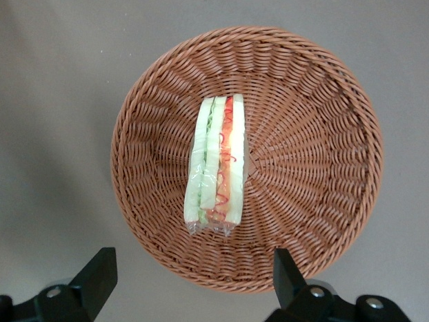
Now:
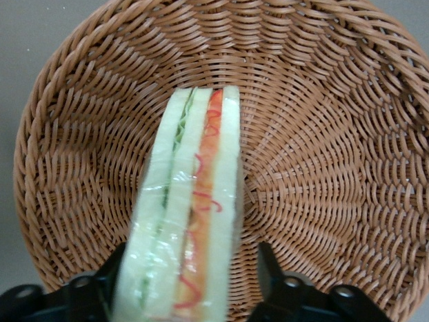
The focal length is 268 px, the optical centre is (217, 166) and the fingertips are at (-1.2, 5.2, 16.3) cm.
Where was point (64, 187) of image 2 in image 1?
[137, 165]
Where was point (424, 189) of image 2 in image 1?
[361, 148]
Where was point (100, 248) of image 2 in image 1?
[158, 206]
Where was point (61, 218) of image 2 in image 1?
[136, 185]
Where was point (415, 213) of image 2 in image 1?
[359, 164]
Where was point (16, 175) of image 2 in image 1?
[112, 155]
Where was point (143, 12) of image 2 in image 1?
[186, 56]
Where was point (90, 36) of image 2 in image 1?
[157, 72]
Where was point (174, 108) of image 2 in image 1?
[205, 109]
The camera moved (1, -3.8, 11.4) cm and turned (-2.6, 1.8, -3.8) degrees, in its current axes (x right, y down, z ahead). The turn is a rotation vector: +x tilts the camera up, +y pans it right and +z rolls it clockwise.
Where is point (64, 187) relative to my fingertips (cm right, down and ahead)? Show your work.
In image 1: (137, 165)
Lens distortion: small
With the camera's turn undone = (137, 165) rotated by (2.6, -1.8, 3.8) degrees = (128, 147)
Disparity in x = 128 - 64 = 64 px
Pixels from centre = 128 - 217 = -89 px
Depth = (focal length * move right - pixels from centre * move ahead) / disparity = (268 * 1 - (-89) * 11.4) / 64 = (268 - (-1014.6)) / 64 = 1282.6 / 64 = 20.0 cm
Right of the camera = (x - centre x) * depth / focal length = (64 - 217) * 20.0 / 268 = -11.4 cm
Down from the camera = (y - centre y) * depth / focal length = (187 - 166) * 20.0 / 268 = 1.6 cm
Offset = (right, down, depth) - fingertips = (-11.4, 1.6, 20.0) - (-1.2, 5.2, 16.3) = (-10.2, -3.6, 3.7) cm
Between the fingers? no
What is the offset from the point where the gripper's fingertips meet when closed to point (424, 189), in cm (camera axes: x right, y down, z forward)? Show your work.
In image 1: (361, 148)
Lens distortion: small
With the camera's turn undone = (361, 148) rotated by (2.6, -1.8, 3.8) degrees = (352, 145)
Disparity in x = 352 - 424 = -72 px
Pixels from centre = 352 - 217 = 135 px
Depth = (focal length * move right - pixels from centre * move ahead) / disparity = (268 * 1 - 135 * 11.4) / (-72) = (268 - 1539) / (-72) = -1271 / (-72) = 17.7 cm
Right of the camera = (x - centre x) * depth / focal length = (424 - 217) * 17.7 / 268 = 13.7 cm
Down from the camera = (y - centre y) * depth / focal length = (189 - 166) * 17.7 / 268 = 1.5 cm
Offset = (right, down, depth) - fingertips = (13.7, 1.5, 17.7) - (-1.2, 5.2, 16.3) = (14.9, -3.7, 1.4) cm
Between the fingers? no
